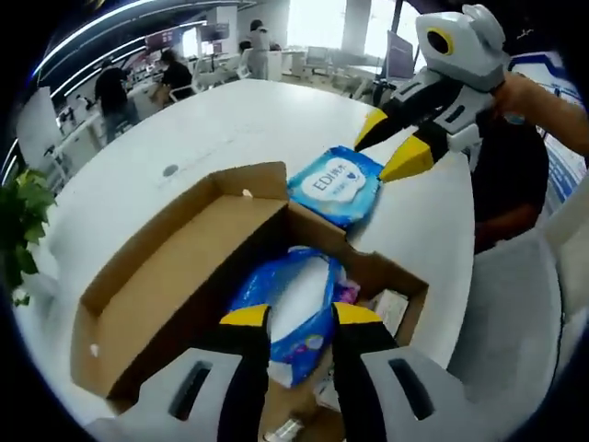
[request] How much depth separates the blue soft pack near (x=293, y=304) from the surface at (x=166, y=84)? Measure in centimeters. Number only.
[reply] 135.0
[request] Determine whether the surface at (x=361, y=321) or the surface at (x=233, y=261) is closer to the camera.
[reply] surface at (x=361, y=321)
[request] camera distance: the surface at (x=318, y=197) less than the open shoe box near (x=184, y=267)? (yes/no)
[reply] No
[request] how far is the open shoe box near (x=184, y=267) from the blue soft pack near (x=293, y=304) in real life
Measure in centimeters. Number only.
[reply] 10.7
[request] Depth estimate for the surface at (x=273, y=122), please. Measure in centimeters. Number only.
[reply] 47.4
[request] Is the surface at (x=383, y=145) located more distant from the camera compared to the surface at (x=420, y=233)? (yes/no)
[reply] Yes
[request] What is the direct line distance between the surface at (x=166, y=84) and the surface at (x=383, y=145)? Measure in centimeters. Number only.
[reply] 262.9
